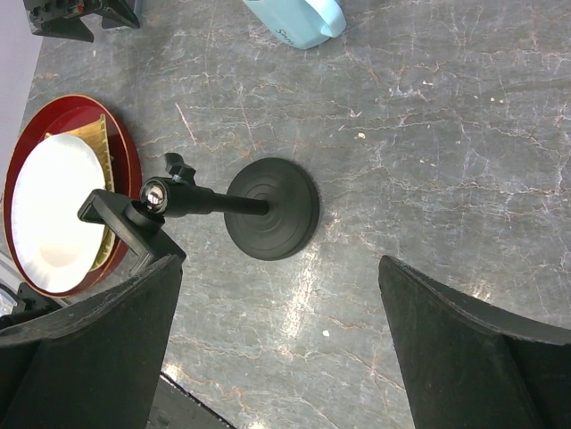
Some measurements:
The spot at pixel (297,239) and the stand at (259,207) sit about 51 mm from each other.
Measured from the camera, the stand at (259,207) is 354 mm away.
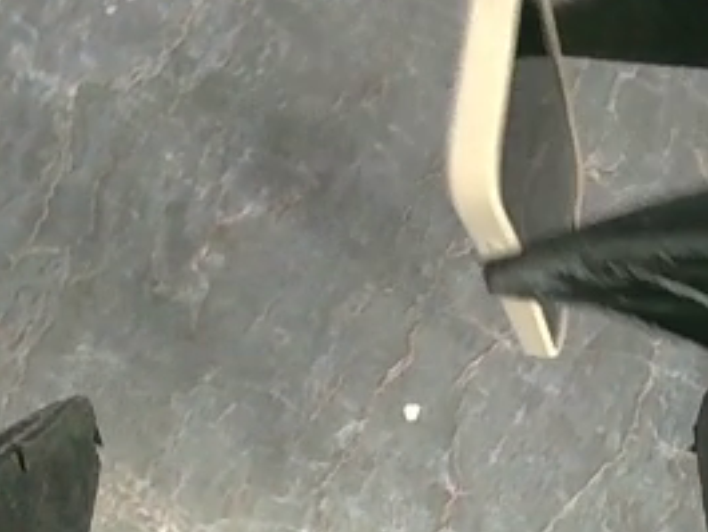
The spot at pixel (52,490) and the spot at pixel (578,367) sit about 351 mm from each other.
Measured from the camera, the spot at pixel (265,244) is 406 mm away.
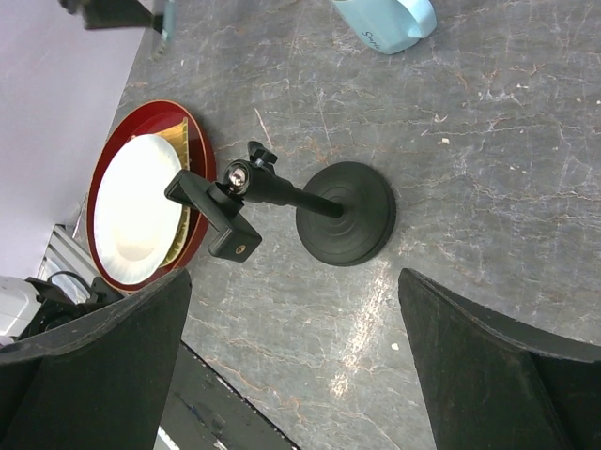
The spot at pixel (31,140) and the stand at (310,202) sit about 625 mm from each other.
Measured from the camera, the spot at pixel (80,38) is 667 mm away.
